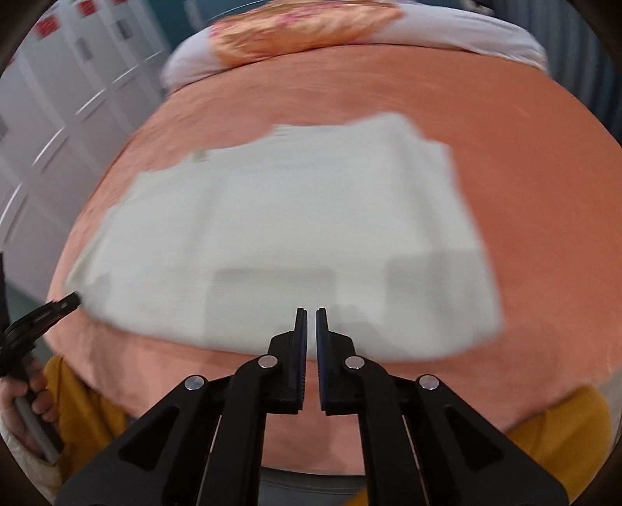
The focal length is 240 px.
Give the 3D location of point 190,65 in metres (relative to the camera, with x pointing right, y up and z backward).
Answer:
(-0.530, 0.821, -0.715)

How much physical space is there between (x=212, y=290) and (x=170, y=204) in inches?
6.52

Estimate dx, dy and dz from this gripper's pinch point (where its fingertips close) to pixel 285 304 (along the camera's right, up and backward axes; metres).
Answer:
(-0.019, -0.001, -0.038)

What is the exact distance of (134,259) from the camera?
23.8cm

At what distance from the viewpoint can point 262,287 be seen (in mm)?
179

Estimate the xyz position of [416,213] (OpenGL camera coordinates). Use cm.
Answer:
(8.6, 3.1, -17.9)

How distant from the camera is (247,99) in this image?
0.448m

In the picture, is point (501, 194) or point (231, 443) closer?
point (231, 443)

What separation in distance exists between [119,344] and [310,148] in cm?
32.0

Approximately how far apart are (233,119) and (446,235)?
16.81 inches

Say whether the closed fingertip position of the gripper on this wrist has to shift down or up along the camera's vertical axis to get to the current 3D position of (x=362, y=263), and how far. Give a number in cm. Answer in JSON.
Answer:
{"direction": "up", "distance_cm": 2.8}

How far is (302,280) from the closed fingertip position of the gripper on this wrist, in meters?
0.050

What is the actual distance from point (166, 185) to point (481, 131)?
0.465m

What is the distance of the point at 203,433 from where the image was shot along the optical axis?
0.052 m

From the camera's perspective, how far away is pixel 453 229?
0.521ft

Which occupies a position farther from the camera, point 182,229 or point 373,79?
point 373,79

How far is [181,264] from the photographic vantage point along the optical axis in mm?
211

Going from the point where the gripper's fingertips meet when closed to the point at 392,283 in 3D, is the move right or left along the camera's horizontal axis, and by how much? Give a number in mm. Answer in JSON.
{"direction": "right", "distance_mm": 55}

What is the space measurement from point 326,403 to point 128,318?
0.787 ft

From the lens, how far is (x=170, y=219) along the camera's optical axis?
0.257m

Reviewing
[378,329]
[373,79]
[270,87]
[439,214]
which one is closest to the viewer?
[378,329]

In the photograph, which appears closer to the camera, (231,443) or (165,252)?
(231,443)

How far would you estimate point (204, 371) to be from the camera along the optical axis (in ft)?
0.539

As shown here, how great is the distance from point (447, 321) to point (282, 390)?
113 millimetres

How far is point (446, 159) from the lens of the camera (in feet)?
0.660

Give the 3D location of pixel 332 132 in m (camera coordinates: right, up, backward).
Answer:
(0.027, 0.148, -0.270)

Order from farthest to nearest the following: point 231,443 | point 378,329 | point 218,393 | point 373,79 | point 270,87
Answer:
1. point 270,87
2. point 373,79
3. point 378,329
4. point 218,393
5. point 231,443
